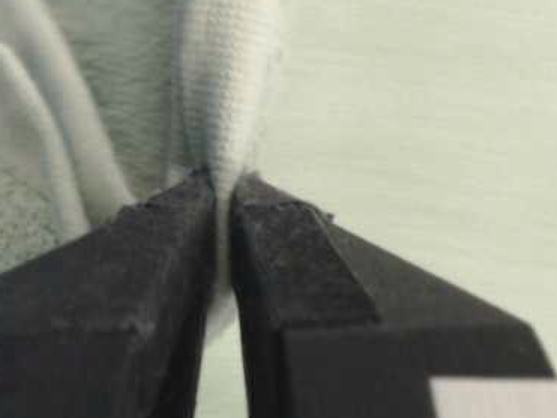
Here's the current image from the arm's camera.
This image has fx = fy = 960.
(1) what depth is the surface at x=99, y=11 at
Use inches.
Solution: 6.6 in
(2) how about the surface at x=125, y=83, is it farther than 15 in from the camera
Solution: nope
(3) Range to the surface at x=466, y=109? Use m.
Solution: 0.197 m
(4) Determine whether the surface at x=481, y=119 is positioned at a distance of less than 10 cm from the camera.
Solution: nope
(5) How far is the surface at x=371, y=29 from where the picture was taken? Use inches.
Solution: 7.5 in
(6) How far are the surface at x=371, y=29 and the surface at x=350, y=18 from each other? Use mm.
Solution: 5 mm
